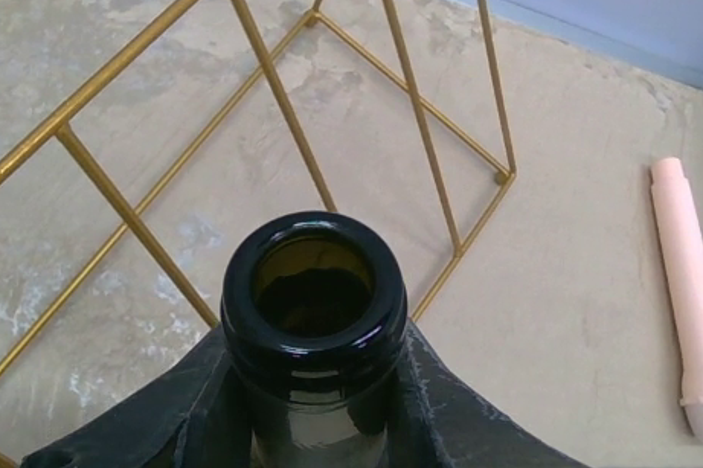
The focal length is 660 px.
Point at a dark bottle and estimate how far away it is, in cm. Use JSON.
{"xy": [311, 296], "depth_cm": 11.6}
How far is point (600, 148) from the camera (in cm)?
57.0
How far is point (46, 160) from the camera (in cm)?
39.6
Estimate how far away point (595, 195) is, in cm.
55.1
